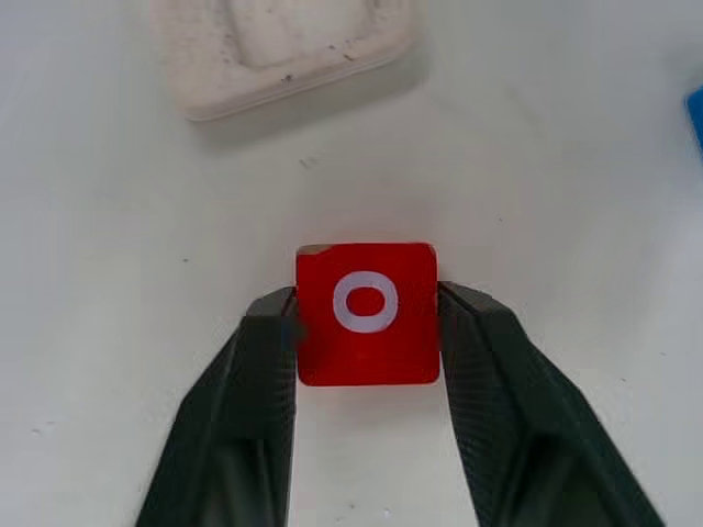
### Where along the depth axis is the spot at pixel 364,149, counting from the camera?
about 11 cm

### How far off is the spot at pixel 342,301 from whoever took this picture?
about 9 cm

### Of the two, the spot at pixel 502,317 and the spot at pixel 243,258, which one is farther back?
the spot at pixel 243,258

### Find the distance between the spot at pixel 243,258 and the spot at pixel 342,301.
about 3 cm

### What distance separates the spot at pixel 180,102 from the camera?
about 10 cm

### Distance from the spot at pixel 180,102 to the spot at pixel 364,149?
about 4 cm

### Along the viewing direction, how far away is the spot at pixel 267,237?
about 11 cm

